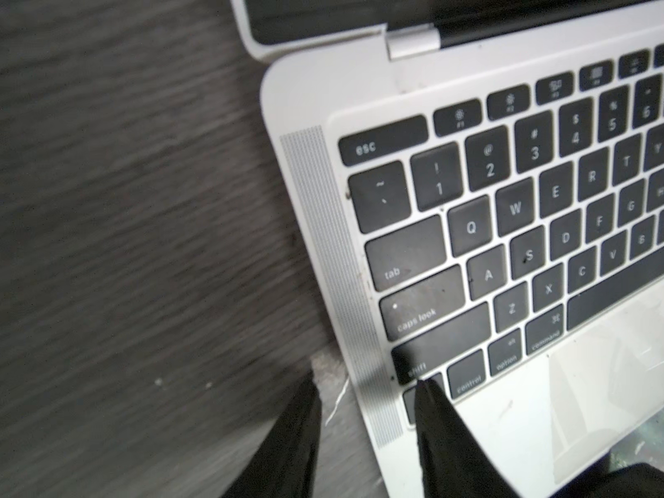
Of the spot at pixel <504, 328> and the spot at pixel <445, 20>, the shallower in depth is the spot at pixel <445, 20>.
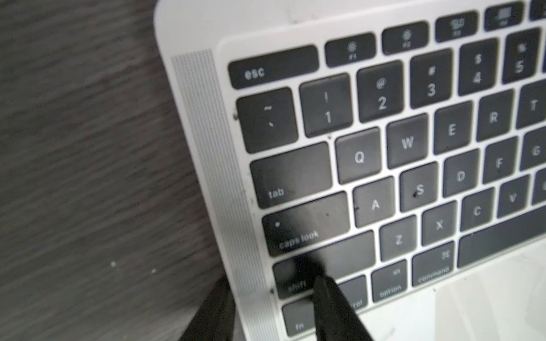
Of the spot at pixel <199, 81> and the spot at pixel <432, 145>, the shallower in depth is the spot at pixel <199, 81>.
